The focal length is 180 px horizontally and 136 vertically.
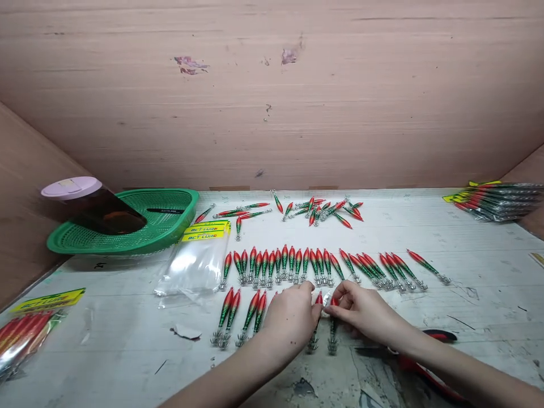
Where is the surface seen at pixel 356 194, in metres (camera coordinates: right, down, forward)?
(0.286, -0.041, 0.565)

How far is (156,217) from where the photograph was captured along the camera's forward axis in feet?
2.018

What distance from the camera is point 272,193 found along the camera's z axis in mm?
571

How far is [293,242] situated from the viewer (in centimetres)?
45.4

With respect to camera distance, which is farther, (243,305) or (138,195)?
(138,195)

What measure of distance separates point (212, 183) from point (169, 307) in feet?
1.307

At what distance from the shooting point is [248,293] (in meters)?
0.365

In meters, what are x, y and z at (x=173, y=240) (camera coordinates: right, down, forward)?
(-0.241, 0.120, 0.484)

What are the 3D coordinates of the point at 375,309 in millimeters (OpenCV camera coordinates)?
(145, 196, 229)

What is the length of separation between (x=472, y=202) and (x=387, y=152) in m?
0.373

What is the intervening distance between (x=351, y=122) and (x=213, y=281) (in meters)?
0.534

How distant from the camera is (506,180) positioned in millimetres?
441

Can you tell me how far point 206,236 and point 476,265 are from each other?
0.652 m

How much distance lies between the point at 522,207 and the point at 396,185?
1.047ft

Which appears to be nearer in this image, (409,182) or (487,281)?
(487,281)

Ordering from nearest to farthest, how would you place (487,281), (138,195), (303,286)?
(303,286) → (487,281) → (138,195)

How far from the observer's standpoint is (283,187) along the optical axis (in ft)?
1.823

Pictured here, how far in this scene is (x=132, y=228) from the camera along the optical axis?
57.7 centimetres

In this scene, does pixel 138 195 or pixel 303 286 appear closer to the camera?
pixel 303 286

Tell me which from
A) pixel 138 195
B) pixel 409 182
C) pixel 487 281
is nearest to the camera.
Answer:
pixel 487 281

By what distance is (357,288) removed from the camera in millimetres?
269

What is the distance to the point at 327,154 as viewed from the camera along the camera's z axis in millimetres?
440

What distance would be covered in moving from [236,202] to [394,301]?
0.534 m
